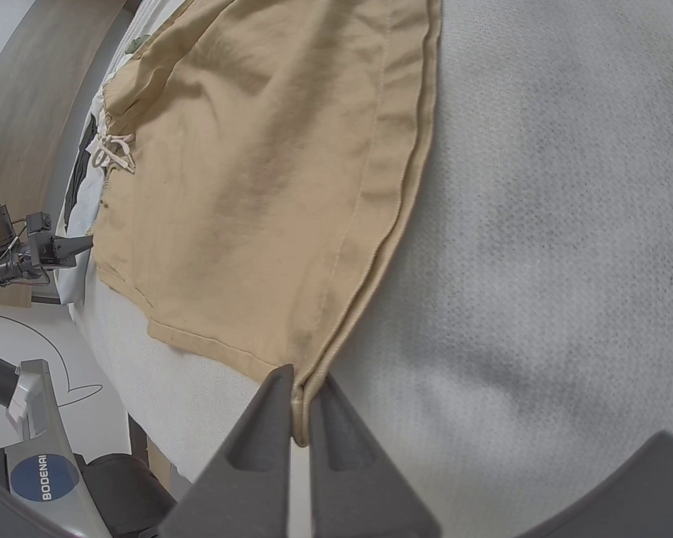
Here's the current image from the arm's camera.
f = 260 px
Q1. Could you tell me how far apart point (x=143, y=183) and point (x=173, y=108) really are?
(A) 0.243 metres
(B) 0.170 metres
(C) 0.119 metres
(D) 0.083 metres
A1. D

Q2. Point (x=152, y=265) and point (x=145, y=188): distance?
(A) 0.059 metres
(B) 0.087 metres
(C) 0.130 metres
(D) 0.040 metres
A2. B

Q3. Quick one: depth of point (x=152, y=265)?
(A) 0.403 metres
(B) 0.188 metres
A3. B

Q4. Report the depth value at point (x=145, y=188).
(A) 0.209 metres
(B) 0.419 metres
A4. A

